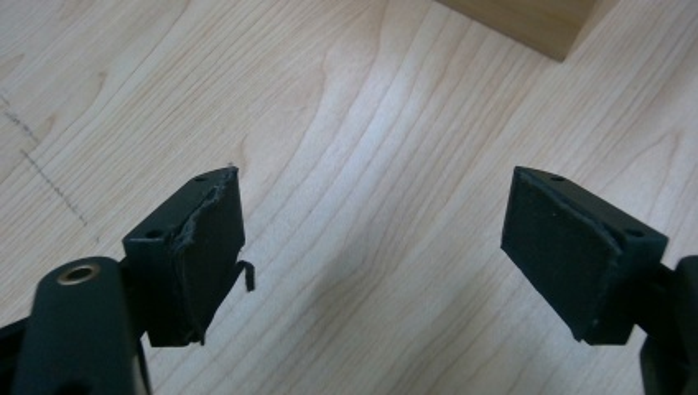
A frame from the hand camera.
how far away is pixel (690,152) from the camera in this shot
Report lengths in metres. Number only.
0.123
I'm wondering how far pixel (109,130) is from pixel (573,227). Report lengths in metres. Number only.
0.190
Compute the depth difference, pixel (665,176) minus pixel (562,250). Report lengths in metres. Number only.
0.055
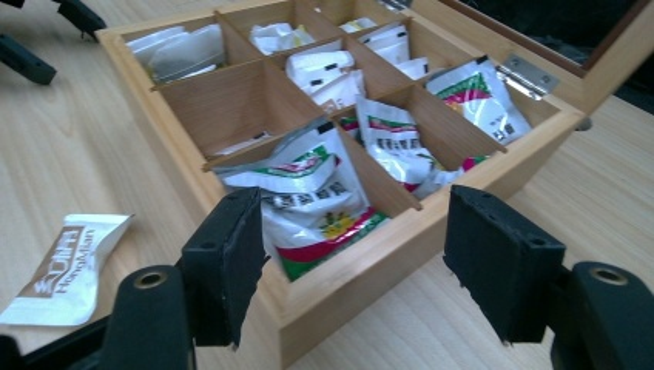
how far away is pixel (159,136) from the camera in this shot
Report lengths in metres. Number only.
0.165
I'm wondering how far pixel (159,136) is from pixel (128,228). Report lengths in metres. Number only.
0.083
Compute the depth difference, pixel (117,62) minus pixel (173,145). Report lengths in metres. Number only.
0.038
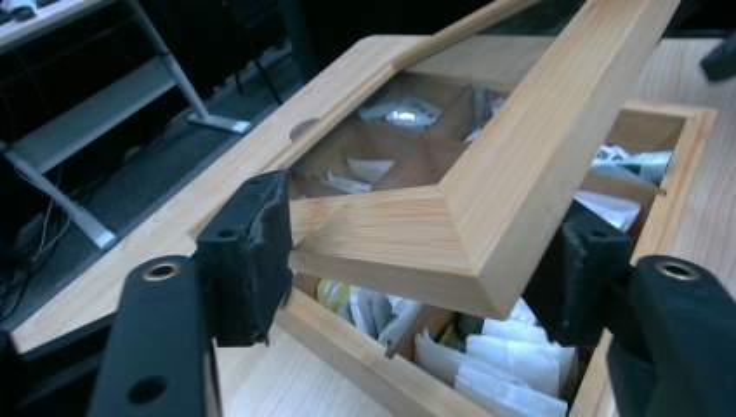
how far away is pixel (221,308) from the camera in this shot
Report lengths in metres. Number only.
0.077
I'm wondering how far pixel (506,398) is from pixel (735,209). Report lengths in metres. Number only.
0.233
Compute the depth difference, pixel (506,398) minus pixel (155,374). Report lengths in metres. Number only.
0.094
